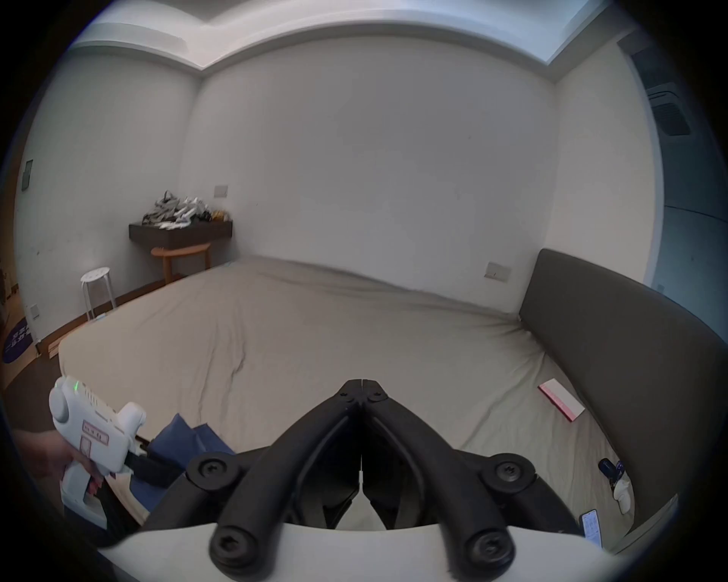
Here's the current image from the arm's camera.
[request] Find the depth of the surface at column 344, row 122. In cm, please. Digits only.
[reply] 110.9
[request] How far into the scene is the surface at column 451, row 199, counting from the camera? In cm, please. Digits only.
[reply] 115.2
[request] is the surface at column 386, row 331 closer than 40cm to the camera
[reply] Nope
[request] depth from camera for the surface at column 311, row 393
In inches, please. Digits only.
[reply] 19.5
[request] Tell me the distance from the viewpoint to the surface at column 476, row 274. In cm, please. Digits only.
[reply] 126.2
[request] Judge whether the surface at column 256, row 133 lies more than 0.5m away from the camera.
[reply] Yep
